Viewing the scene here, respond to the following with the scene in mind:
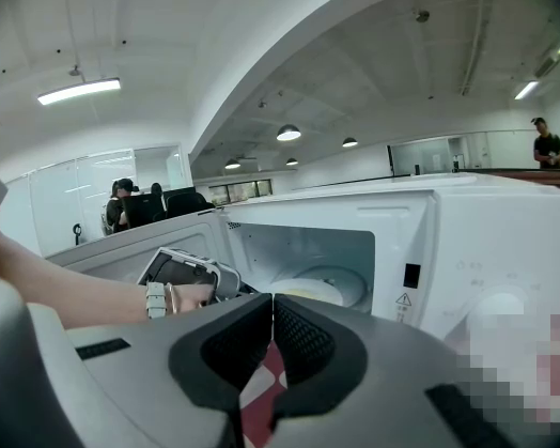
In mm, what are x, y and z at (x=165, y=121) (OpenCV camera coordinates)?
(-2261, -2011, 2423)

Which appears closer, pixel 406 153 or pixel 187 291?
pixel 187 291

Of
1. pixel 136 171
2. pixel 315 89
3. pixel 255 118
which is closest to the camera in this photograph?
pixel 136 171

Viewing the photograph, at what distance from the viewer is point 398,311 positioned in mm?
118

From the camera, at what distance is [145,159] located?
7.982 ft

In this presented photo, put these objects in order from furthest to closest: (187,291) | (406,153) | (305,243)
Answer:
(406,153) → (305,243) → (187,291)

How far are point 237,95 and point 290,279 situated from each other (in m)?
1.87

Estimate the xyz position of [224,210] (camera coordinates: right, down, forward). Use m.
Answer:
(-0.109, -0.027, 0.308)

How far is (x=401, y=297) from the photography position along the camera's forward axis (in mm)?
114

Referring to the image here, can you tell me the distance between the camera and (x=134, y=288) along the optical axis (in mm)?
118

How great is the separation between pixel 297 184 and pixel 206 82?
5473 mm

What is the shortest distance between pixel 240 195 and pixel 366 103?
5.33 metres

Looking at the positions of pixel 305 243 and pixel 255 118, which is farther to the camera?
pixel 255 118

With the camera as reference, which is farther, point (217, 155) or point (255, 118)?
point (217, 155)

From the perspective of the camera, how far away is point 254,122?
406.2cm

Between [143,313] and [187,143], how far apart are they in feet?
11.91

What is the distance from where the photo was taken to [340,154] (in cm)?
570.6

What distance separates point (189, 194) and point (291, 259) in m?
1.10

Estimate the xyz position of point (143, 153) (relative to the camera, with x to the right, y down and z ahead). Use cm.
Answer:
(-261.3, -133.8, 237.1)

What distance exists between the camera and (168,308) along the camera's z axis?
0.12 metres

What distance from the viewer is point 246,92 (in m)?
1.37

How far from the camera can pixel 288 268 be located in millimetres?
431

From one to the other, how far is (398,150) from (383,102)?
1769 millimetres
